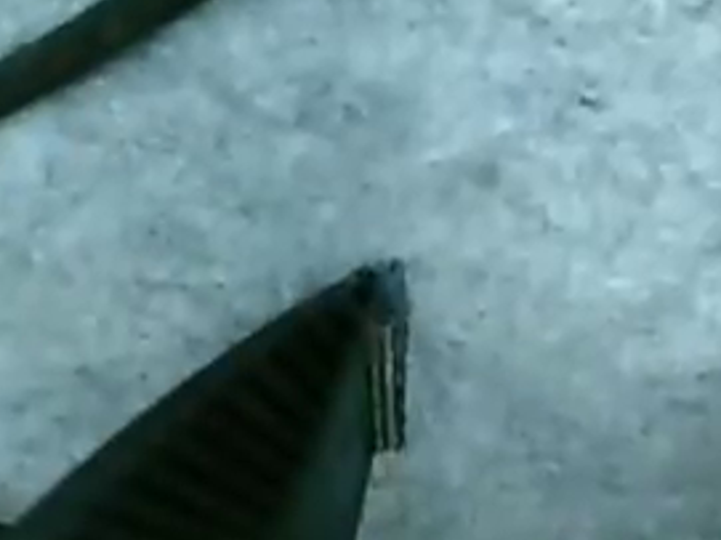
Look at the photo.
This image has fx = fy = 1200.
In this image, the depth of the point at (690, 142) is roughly 10 centimetres.
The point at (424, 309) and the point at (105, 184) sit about 3 centimetres from each other.
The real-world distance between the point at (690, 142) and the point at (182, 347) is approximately 5 centimetres.
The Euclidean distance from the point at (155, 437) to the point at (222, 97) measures 3 centimetres.
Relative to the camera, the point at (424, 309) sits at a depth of 12 centimetres.
